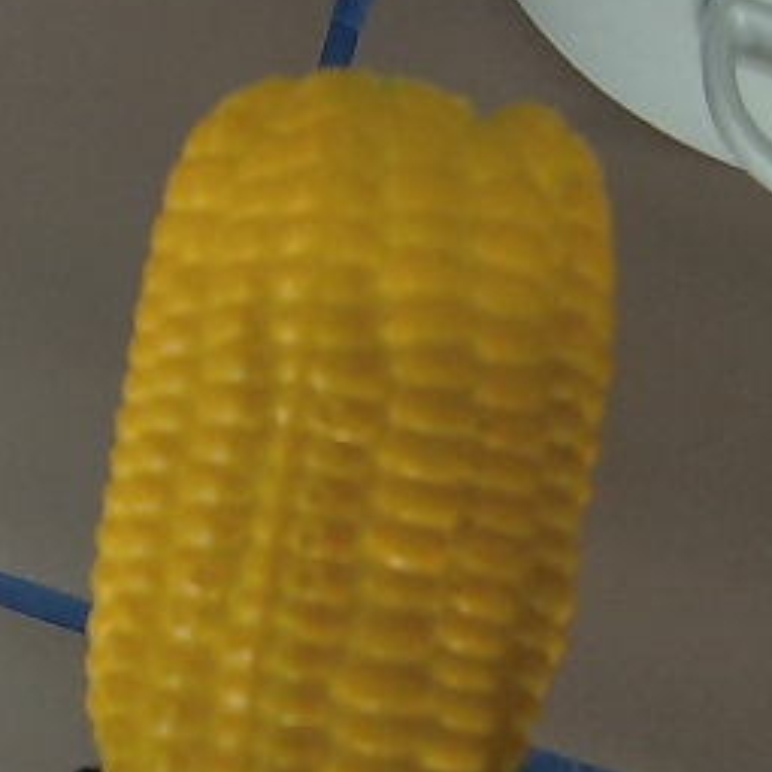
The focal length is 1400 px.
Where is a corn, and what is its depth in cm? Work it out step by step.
Position in the image: (370, 361)
Edge pixels: (97, 546), (567, 619)
Apparent size = √((567 - 97)² + (619 - 546)²) = 476 px
Actual size ≈ 4.8 cm
Distance = focal length · actual size / apparent size = 1400 · 4.8 / 476 = 14.1 cm
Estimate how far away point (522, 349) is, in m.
0.136
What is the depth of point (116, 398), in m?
0.427
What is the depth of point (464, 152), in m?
0.144
